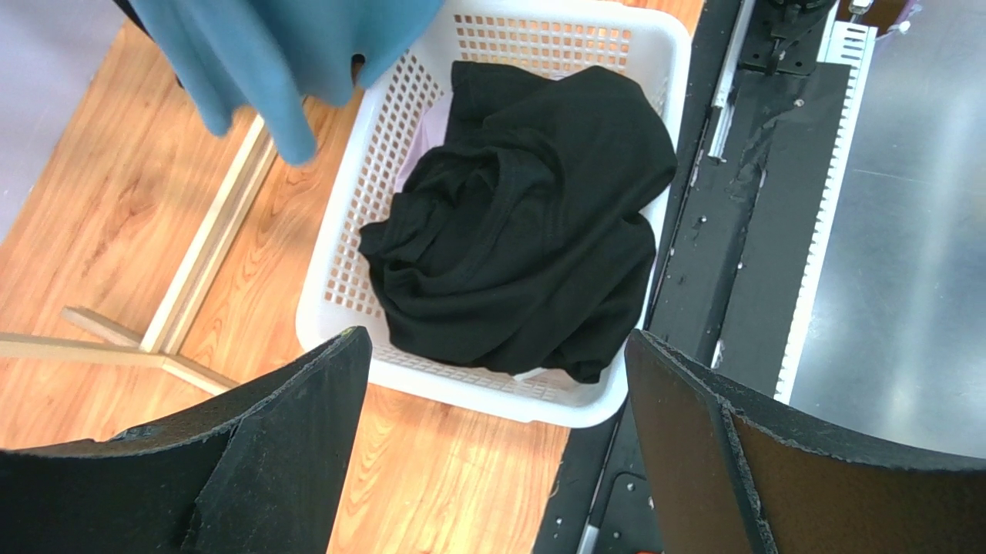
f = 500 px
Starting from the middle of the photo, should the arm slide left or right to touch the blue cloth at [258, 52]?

left

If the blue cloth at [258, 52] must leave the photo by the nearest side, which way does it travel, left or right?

left

